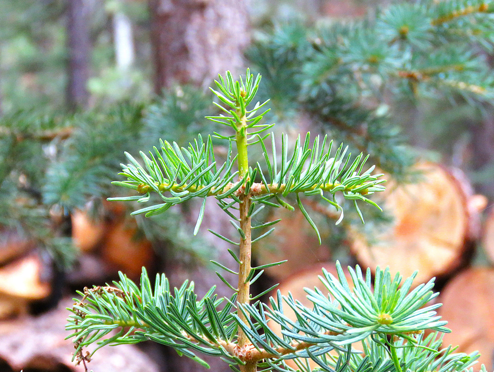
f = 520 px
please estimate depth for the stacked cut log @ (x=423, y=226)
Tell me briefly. Roughly 1100 mm from the viewpoint.
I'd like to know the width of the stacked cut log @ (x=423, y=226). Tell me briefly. Maybe 260 mm.
